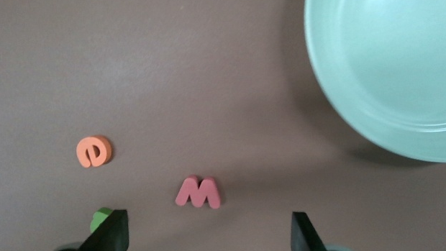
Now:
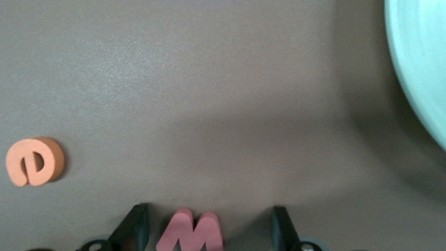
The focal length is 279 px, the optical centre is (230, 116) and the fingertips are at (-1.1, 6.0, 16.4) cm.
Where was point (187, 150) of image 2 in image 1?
[190, 137]
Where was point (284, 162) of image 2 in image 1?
[256, 140]
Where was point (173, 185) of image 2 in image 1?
[183, 160]
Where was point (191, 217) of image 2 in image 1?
[196, 180]
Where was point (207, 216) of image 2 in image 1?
[207, 179]
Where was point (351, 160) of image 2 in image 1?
[300, 134]
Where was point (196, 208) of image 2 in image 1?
[200, 173]
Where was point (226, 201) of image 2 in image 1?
[219, 168]
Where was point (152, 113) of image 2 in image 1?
[165, 114]
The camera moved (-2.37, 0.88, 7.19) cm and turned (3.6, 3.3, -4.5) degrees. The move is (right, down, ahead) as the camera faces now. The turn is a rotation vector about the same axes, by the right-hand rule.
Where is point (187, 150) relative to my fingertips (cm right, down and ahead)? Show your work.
Same point in image 1: (190, 137)
Lens distortion: small
Without the rotation = (190, 137) rotated by (-3.6, -3.3, 4.5) degrees = (171, 151)
Parallax in x = 171 - 187 = -16 px
Pixels from centre = 171 - 230 = -59 px
Depth = (focal length * move right - pixels from centre * move ahead) / parallax = (279 * (-2.37) - (-59) * 7.19) / (-16) = (-661.23 - (-424.21)) / (-16) = -237.02 / (-16) = 14.8 cm
Right of the camera = (x - centre x) * depth / focal length = (187 - 230) * 14.8 / 279 = -2.3 cm
Down from the camera = (y - centre y) * depth / focal length = (150 - 116) * 14.8 / 279 = 1.8 cm
From the fingertips = (right, down, depth) - fingertips = (-2.3, 1.8, 14.8) - (-1.1, 6.0, 16.4) = (-1.2, -4.2, -1.6) cm
Would the fingertips close on that exact spot? no
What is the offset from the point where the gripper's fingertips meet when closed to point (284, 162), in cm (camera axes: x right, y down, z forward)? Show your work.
Same point in image 1: (256, 140)
Lens distortion: small
Without the rotation = (256, 140) rotated by (-3.6, -3.3, 4.5) degrees = (237, 159)
Parallax in x = 237 - 284 = -47 px
Pixels from centre = 237 - 230 = 7 px
Depth = (focal length * move right - pixels from centre * move ahead) / parallax = (279 * (-2.37) - 7 * 7.19) / (-47) = (-661.23 - 50.33) / (-47) = -711.56 / (-47) = 15.1 cm
Right of the camera = (x - centre x) * depth / focal length = (284 - 230) * 15.1 / 279 = 2.9 cm
Down from the camera = (y - centre y) * depth / focal length = (162 - 116) * 15.1 / 279 = 2.5 cm
From the fingertips = (right, down, depth) - fingertips = (2.9, 2.5, 15.1) - (-1.1, 6.0, 16.4) = (4.0, -3.5, -1.3) cm
Would the fingertips close on that exact spot? no
